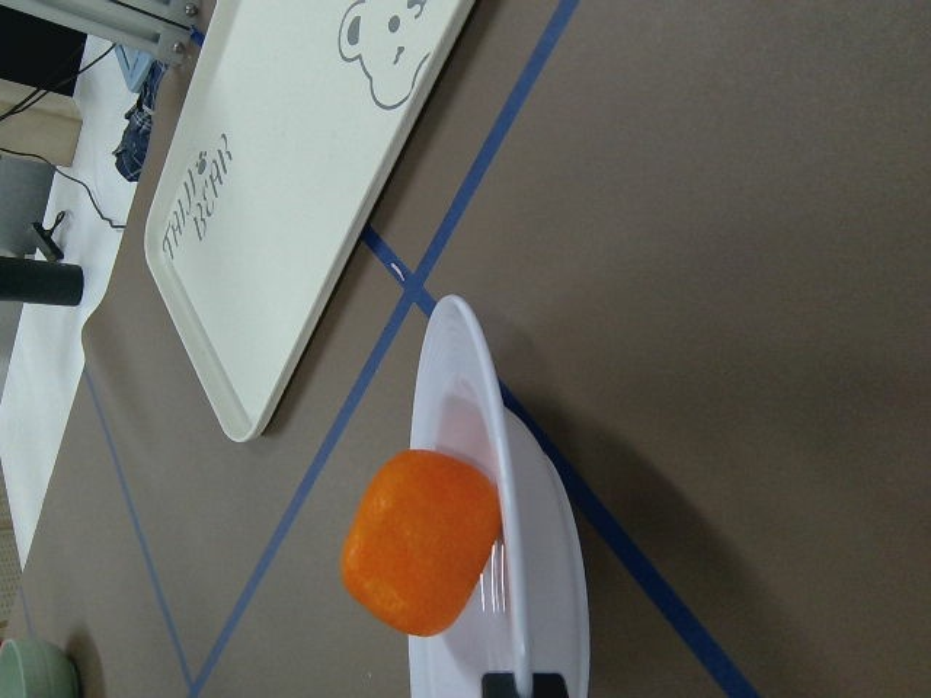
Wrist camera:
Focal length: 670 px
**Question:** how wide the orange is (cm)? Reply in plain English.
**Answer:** About 4.3 cm.

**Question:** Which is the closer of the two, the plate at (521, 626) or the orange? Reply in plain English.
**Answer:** The closer one is the plate.

